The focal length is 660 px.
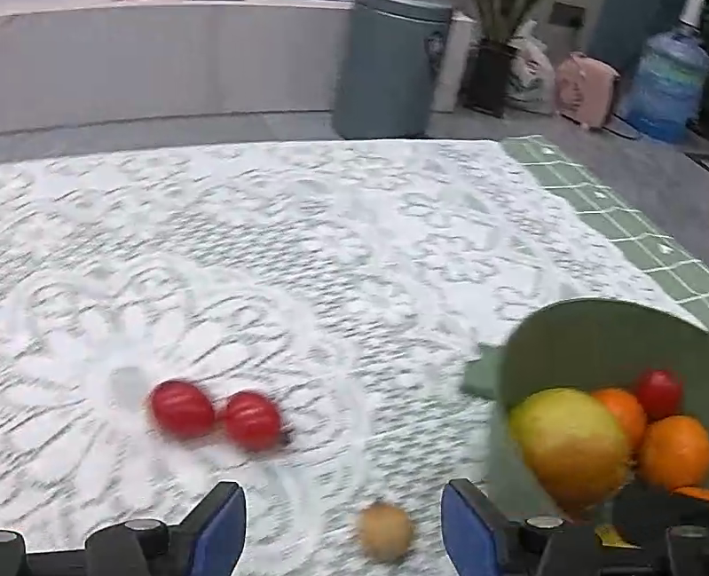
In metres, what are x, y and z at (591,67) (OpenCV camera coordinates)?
(0.805, -0.760, 2.080)

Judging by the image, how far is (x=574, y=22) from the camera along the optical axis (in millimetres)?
2275

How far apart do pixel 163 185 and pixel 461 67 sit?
5.162ft

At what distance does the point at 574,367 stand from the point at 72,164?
0.438 meters

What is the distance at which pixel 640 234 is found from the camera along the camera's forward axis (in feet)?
2.070

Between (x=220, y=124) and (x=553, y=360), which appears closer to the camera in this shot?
(x=553, y=360)

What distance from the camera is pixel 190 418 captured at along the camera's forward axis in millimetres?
319

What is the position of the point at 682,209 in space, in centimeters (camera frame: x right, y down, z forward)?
(98.4, -25.0, 181.3)

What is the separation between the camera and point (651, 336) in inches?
14.23

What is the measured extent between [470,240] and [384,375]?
19.2 centimetres

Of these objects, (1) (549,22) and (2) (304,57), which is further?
(1) (549,22)

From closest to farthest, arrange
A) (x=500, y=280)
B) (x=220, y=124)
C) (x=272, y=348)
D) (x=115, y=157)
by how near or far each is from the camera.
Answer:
(x=272, y=348) < (x=500, y=280) < (x=115, y=157) < (x=220, y=124)

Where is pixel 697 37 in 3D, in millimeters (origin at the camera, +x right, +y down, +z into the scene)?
(1321, -988, 2190)

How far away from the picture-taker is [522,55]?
6.655ft

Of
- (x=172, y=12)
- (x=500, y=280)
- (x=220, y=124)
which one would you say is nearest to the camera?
(x=500, y=280)

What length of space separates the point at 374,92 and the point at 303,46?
0.231m

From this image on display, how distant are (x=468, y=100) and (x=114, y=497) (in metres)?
1.938

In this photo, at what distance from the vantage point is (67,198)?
49.4 centimetres

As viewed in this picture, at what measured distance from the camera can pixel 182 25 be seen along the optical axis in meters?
1.473

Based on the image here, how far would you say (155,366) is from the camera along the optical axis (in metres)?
0.365

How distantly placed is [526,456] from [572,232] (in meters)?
0.345

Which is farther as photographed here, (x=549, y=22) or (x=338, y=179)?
(x=549, y=22)

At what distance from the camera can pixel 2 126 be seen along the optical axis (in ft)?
4.588
